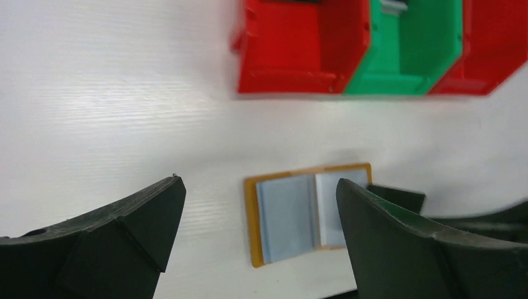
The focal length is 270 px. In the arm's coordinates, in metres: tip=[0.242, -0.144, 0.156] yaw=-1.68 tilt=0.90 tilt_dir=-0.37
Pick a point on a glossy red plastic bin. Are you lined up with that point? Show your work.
Glossy red plastic bin: pixel (301, 42)
Where the gripper would land if lowered straight down: (221, 163)
Gap right in the image ≈ 0.091 m
Gap up in the image ≈ 0.140 m
Image right, in the arm's axes = (cos(yaw), sin(yaw)) = (cos(-1.68), sin(-1.68)) = (-0.109, -0.994)
Image up, in the arm's axes = (-sin(yaw), cos(yaw)) = (0.994, -0.109)
Move = gap right × image right + gap up × image up = 0.091 × (-0.109, -0.994) + 0.140 × (0.994, -0.109) = (0.129, -0.106) m
Goal = tip + move = (0.242, -0.144) + (0.129, -0.106) = (0.371, -0.250) m
Distance to move = √(0.129² + (-0.106)²) = 0.167 m
Lined up (within 0.02 m)? 0.167 ≥ 0.02, so no
